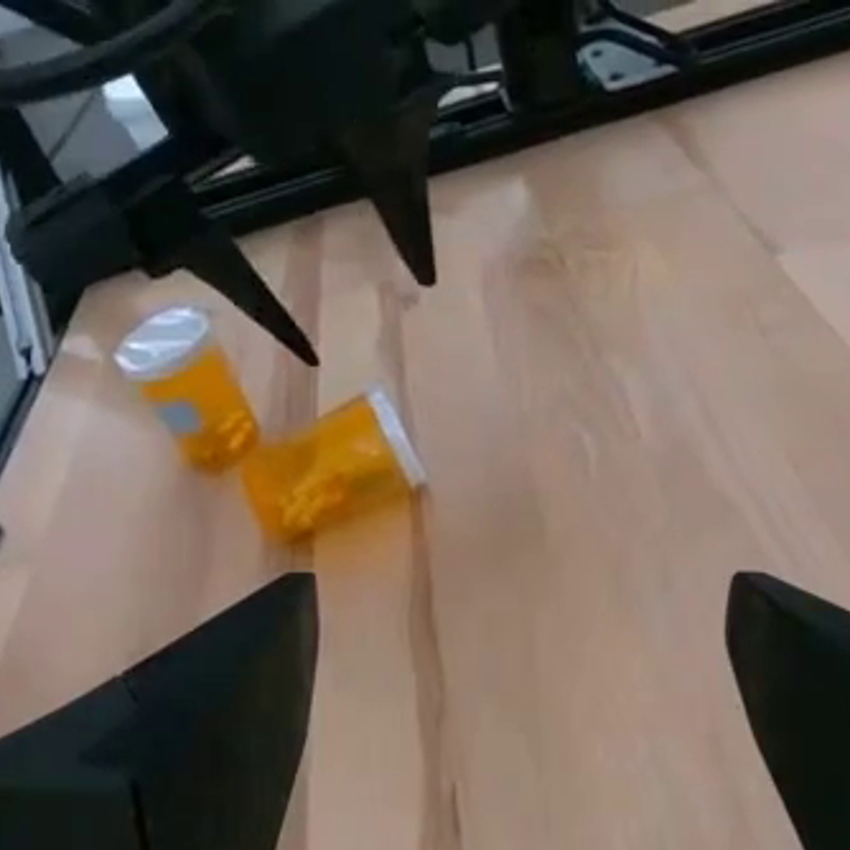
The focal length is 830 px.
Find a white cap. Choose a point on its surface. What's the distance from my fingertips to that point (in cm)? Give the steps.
Where the fingertips would meet: at (522, 602), depth ~ 10.9 cm
White cap: at (169, 339), depth ~ 36.7 cm
Forward = object depth - fingertip depth = 36.7 - 10.9 = 25.8 cm
Right of the fingertips ~ -13.2 cm
Down from the fingertips ~ -7.3 cm
Total distance = sqrt(forward**2 + right**2 + down**2) = sqrt(25.8**2 + (-13.2)**2 + (-7.3)**2) = 29.9 cm
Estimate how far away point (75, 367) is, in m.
0.52
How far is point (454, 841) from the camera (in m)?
0.24
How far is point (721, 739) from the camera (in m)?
0.24
